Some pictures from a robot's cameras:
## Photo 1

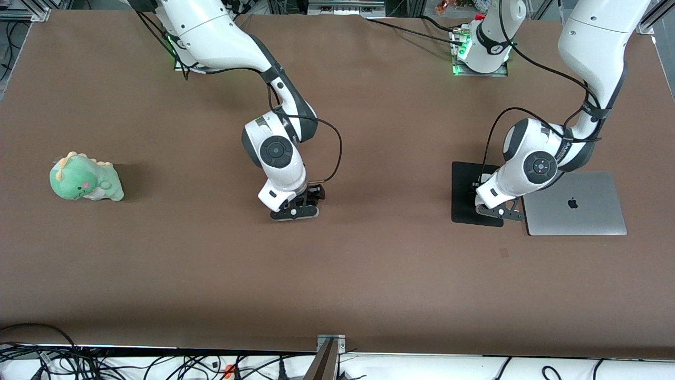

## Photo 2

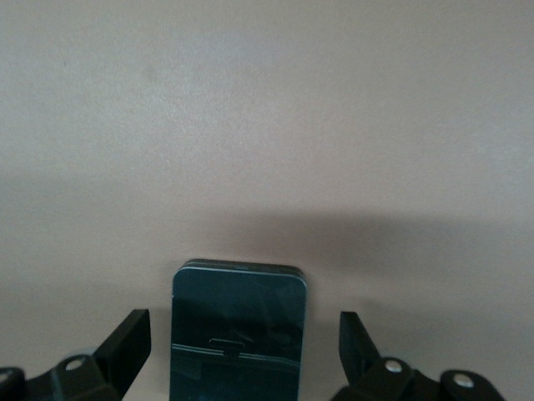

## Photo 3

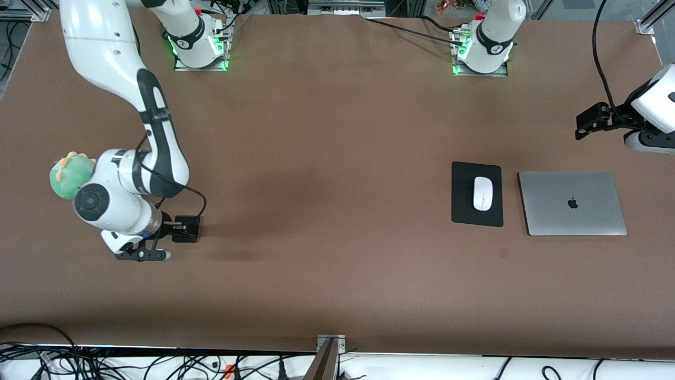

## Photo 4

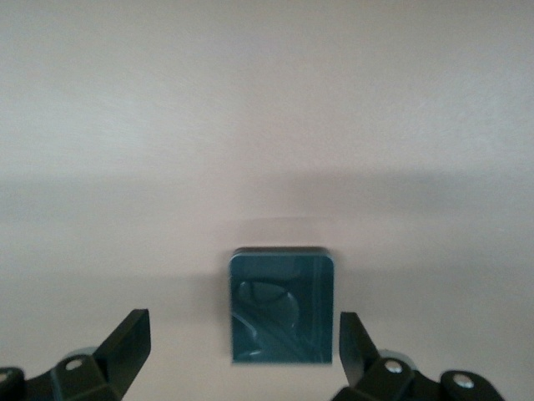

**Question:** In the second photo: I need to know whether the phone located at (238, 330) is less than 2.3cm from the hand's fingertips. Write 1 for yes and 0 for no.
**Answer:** 1

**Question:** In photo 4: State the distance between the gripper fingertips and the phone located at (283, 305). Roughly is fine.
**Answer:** Something like 7cm.

